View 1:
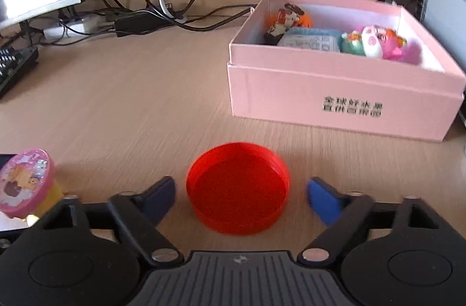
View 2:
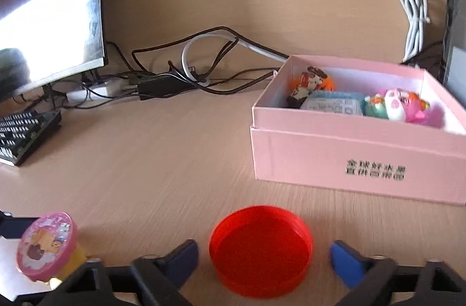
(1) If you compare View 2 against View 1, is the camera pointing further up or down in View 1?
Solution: down
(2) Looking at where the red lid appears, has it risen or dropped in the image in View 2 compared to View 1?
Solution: dropped
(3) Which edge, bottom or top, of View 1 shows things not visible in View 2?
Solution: bottom
